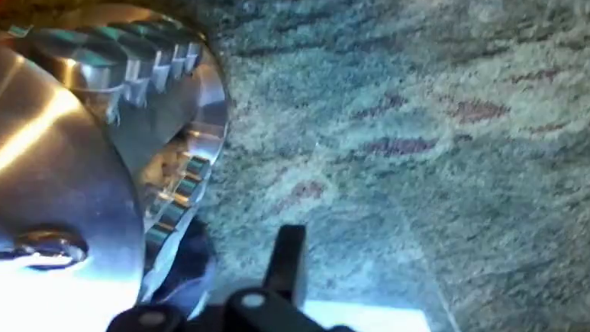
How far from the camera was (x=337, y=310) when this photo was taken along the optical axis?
28.70 inches

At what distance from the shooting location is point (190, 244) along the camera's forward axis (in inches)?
27.29

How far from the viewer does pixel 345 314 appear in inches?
28.79

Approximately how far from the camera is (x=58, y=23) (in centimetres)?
59.8

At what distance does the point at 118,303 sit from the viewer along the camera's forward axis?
28.6 centimetres

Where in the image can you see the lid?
(11, 140)
